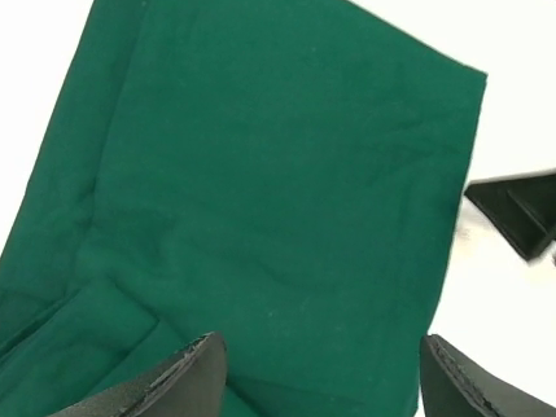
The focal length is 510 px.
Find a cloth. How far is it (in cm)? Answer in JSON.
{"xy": [253, 188], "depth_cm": 38.6}
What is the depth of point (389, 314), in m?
0.429
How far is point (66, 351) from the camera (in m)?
0.321
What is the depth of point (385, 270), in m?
0.428
